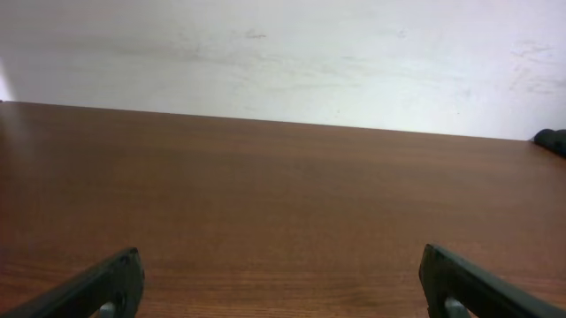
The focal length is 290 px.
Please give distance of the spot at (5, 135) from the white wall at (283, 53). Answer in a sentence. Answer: distance from the spot at (5, 135) to the white wall at (283, 53) is roughly 49.7cm
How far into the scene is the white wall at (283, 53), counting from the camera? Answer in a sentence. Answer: From the viewpoint of this photo, the white wall at (283, 53) is 55.4cm away.
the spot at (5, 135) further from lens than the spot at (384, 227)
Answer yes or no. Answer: yes
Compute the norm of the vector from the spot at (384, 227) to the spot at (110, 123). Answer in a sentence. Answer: The distance separating the spot at (384, 227) and the spot at (110, 123) is roughly 51.8cm.
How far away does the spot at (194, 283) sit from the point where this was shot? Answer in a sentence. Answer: The distance from the camera to the spot at (194, 283) comes out to 27.1cm.
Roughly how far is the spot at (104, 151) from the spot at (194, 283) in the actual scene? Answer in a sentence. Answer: A string stretched from the spot at (104, 151) to the spot at (194, 283) would measure 30.4cm.
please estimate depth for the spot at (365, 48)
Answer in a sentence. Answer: Seen from the camera, the spot at (365, 48) lies at a depth of 55.0cm.
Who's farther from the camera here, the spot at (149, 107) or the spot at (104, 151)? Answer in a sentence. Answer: When the spot at (149, 107) and the spot at (104, 151) are compared by camera distance, the farther is the spot at (149, 107).
